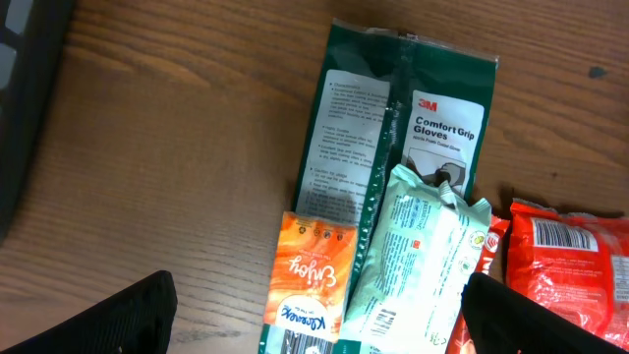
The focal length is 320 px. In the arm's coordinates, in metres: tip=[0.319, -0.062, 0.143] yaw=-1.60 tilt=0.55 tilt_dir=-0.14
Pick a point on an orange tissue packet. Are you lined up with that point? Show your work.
Orange tissue packet: pixel (311, 273)
Spot straight below the gripper: (303, 245)
Error right in the picture: about 0.006 m
Error up in the picture: about -0.018 m
Picture right, in the arm's axes = (cos(yaw), sin(yaw)) = (cos(-1.60), sin(-1.60)) = (-0.029, -1.000)
Picture up, in the arm's axes = (-sin(yaw), cos(yaw)) = (1.000, -0.029)
Move = error right * picture right + error up * picture up = 0.006 * (-0.029, -1.000) + (-0.018) * (1.000, -0.029) = (-0.018, -0.005) m
Goal = tip + move = (0.319, -0.062) + (-0.018, -0.005) = (0.301, -0.067) m
Distance to move = sqrt((-0.018)^2 + (-0.005)^2) = 0.019 m
Lined up (within 0.02 m)? 0.019 < 0.02, so yes
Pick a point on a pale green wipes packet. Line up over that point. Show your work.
Pale green wipes packet: pixel (430, 230)
Spot straight below the gripper: (303, 245)
Error right in the picture: about 0.087 m
Error up in the picture: about 0.011 m
Picture right, in the arm's axes = (cos(yaw), sin(yaw)) = (cos(-1.60), sin(-1.60)) = (-0.029, -1.000)
Picture up, in the arm's axes = (-sin(yaw), cos(yaw)) = (1.000, -0.029)
Move = error right * picture right + error up * picture up = 0.087 * (-0.029, -1.000) + 0.011 * (1.000, -0.029) = (0.008, -0.087) m
Goal = tip + move = (0.319, -0.062) + (0.008, -0.087) = (0.327, -0.149) m
Distance to move = sqrt(0.008^2 + (-0.087)^2) = 0.087 m
Lined up before moving (within 0.02 m)? 0.087 >= 0.02, so no
